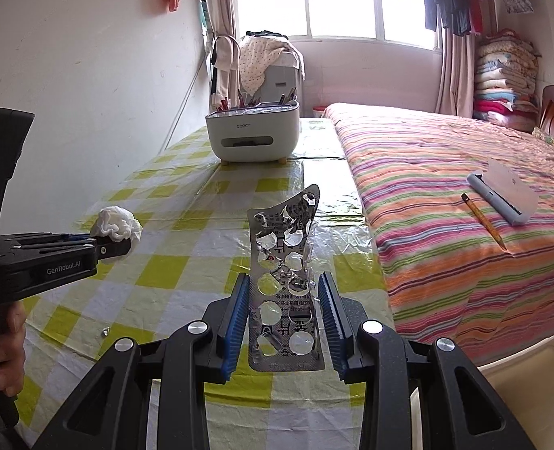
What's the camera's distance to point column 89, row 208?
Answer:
Around 0.437 m.
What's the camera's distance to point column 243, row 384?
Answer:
Around 0.157 m.
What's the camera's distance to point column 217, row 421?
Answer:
Around 0.130 m.
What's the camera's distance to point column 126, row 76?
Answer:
Around 0.707 m.
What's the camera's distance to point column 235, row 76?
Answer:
Around 1.535 m.
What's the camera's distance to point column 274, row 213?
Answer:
Around 0.141 m.
